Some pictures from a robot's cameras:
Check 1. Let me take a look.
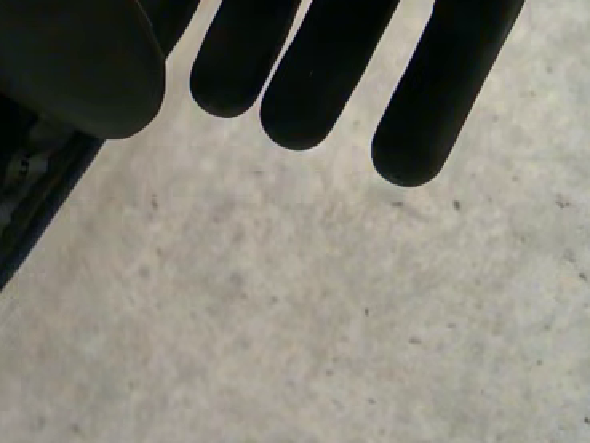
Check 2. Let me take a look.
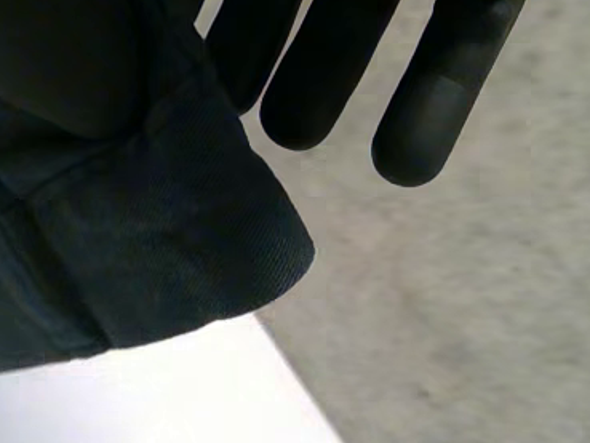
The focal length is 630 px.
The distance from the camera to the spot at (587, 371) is 25.6 inches.
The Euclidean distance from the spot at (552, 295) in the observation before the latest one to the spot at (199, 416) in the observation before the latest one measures 15.6 inches.
